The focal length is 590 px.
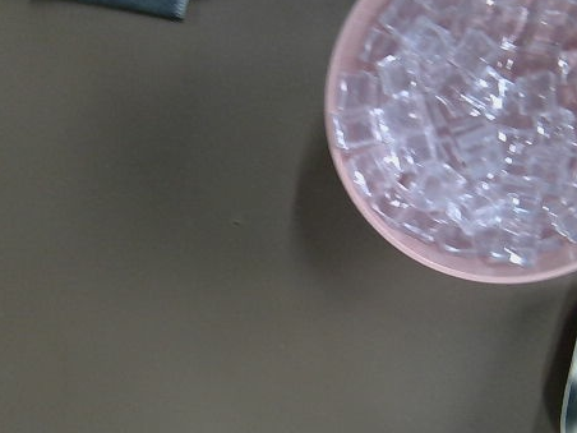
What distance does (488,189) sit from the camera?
38.2 centimetres

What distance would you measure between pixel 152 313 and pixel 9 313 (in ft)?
0.351

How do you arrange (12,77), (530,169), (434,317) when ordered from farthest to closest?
1. (12,77)
2. (434,317)
3. (530,169)

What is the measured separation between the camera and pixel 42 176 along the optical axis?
1.459ft

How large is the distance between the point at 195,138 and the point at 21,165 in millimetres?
131

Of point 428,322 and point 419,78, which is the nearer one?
point 419,78

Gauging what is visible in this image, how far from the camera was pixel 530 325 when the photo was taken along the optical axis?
1.356 feet

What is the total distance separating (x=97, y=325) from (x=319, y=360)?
0.544 ft

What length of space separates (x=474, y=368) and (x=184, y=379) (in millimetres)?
212

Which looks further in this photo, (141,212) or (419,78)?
(141,212)

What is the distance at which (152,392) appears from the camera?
439mm

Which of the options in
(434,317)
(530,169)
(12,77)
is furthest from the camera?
(12,77)

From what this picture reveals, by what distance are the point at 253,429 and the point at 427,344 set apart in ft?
0.466

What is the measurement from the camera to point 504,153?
1.266 feet

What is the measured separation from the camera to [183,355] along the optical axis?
43.6cm

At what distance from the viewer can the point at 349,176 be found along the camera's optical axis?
1.174 ft

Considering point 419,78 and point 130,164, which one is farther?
point 130,164

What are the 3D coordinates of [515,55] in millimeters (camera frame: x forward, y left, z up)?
(389, -151, 107)

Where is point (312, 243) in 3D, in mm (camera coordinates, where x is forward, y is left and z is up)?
(427, -17, -20)

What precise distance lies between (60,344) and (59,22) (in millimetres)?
235

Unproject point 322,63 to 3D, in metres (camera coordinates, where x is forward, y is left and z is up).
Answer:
(0.425, -0.024, 0.109)

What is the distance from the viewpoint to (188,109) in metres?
0.434

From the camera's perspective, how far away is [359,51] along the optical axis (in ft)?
1.221
